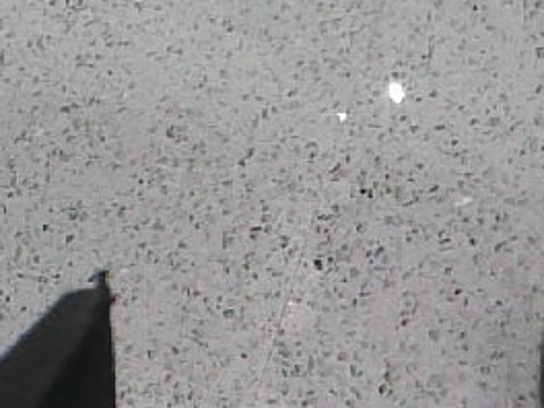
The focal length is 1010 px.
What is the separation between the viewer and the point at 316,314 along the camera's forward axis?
0.940 ft

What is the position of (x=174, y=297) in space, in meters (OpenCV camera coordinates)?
(-0.029, 0.027, 0.305)

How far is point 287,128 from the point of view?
30.7 centimetres

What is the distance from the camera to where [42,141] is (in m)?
0.341

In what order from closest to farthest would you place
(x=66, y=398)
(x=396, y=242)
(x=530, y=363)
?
(x=66, y=398) → (x=530, y=363) → (x=396, y=242)

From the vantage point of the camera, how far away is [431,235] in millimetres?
280

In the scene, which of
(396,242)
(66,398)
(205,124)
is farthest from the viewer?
(205,124)

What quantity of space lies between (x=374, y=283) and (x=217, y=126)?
0.073 metres

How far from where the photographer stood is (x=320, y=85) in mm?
307

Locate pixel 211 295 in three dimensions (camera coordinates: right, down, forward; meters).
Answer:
(-0.017, 0.026, 0.300)

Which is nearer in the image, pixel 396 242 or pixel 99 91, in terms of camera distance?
pixel 396 242

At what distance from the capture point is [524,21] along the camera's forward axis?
0.288m

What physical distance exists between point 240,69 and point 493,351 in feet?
0.390

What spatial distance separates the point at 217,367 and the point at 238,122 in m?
0.074

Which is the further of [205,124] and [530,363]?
[205,124]

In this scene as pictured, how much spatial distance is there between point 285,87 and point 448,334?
0.092 meters

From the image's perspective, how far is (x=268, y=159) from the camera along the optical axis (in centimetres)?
30.6

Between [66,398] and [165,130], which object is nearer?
[66,398]

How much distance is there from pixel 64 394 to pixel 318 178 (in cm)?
20.6

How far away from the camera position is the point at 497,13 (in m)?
0.292

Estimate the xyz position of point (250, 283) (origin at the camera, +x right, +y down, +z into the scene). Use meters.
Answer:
(-0.006, 0.023, 0.297)

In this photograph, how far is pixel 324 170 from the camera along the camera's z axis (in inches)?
11.74
